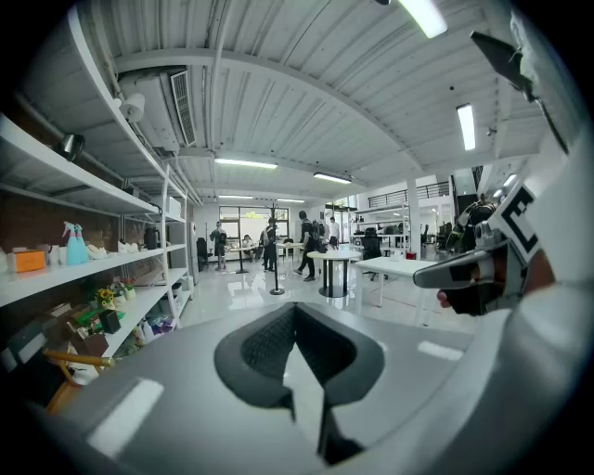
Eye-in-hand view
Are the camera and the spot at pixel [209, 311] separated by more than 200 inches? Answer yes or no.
no

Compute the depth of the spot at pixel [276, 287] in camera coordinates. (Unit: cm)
That's 259.0 centimeters.

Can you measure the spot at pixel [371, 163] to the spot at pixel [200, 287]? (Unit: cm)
roughly 487.5 centimeters

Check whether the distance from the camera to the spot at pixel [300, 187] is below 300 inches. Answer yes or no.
yes

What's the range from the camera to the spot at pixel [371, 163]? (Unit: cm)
283.5 centimeters or so.

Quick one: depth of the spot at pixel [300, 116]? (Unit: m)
Maybe 1.732 meters.

